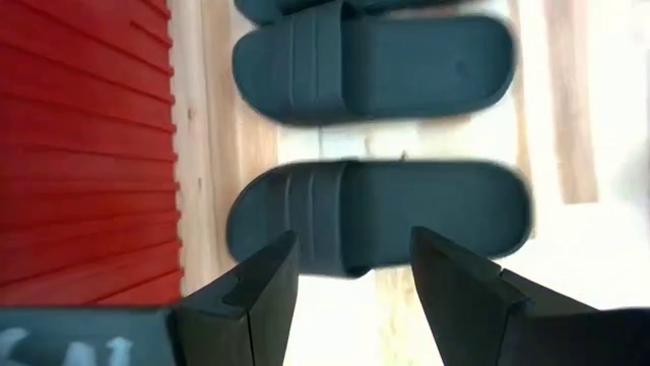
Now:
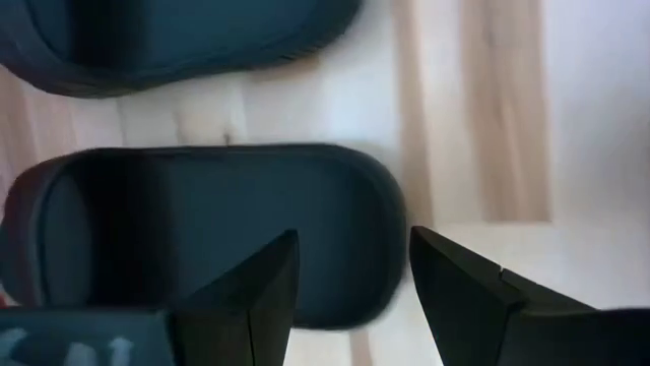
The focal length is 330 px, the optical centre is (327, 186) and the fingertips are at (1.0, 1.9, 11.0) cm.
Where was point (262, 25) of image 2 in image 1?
[454, 98]
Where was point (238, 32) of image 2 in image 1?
[437, 100]
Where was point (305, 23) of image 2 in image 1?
[482, 99]
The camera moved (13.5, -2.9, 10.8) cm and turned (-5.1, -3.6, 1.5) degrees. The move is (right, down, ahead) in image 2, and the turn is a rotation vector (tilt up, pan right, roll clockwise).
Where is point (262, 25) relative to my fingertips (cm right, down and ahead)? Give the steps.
In image 1: (454, 98)
Lens distortion: small
With the camera's turn undone = (454, 98) rotated by (5.1, 3.6, -1.5) degrees = (480, 59)
Shift in x = 480 − 262 = 218 px
Pixels from centre = 480 − 327 = 153 px
Depth = (focal length × move right − pixels from centre × move ahead) / shift = (330 × 13.5 − 153 × 10.8) / 218 = (4455 − 1652.4) / 218 = 2802.6 / 218 = 12.9 cm
Right of the camera = (x − centre x) × depth / focal length = (262 − 327) × 12.9 / 330 = -2.5 cm
Down from the camera = (y − centre y) × depth / focal length = (25 − 186) × 12.9 / 330 = -6.3 cm
Offset = (right, down, depth) − fingertips = (-2.5, -6.3, 12.9) − (1.0, 1.9, 11.0) = (-3.5, -8.2, 1.9) cm
Between the fingers? no
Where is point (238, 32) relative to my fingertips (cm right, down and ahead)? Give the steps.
In image 1: (437, 100)
Lens distortion: small
With the camera's turn undone = (437, 100) rotated by (5.1, 3.6, -1.5) degrees = (461, 62)
Shift in x = 461 − 238 = 223 px
Pixels from centre = 461 − 327 = 134 px
Depth = (focal length × move right − pixels from centre × move ahead) / shift = (330 × 13.5 − 134 × 10.8) / 223 = (4455 − 1447.2) / 223 = 3007.8 / 223 = 13.5 cm
Right of the camera = (x − centre x) × depth / focal length = (238 − 327) × 13.5 / 330 = -3.6 cm
Down from the camera = (y − centre y) × depth / focal length = (32 − 186) × 13.5 / 330 = -6.3 cm
Offset = (right, down, depth) − fingertips = (-3.6, -6.3, 13.5) − (1.0, 1.9, 11.0) = (-4.6, -8.2, 2.5) cm
Between the fingers? no
